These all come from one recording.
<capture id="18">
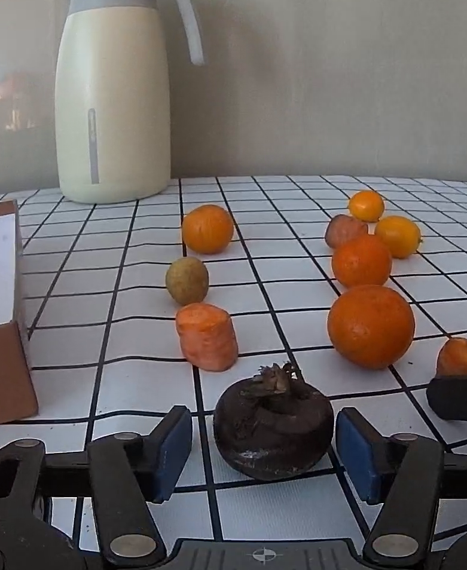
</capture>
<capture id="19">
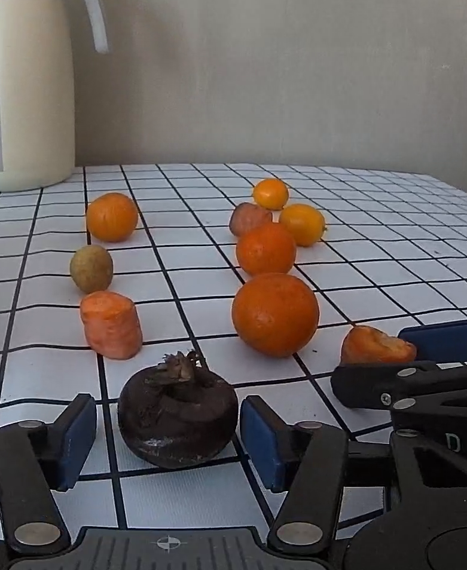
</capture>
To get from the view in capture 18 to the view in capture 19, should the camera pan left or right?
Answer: right
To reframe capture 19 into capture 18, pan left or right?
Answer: left
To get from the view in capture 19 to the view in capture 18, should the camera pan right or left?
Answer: left
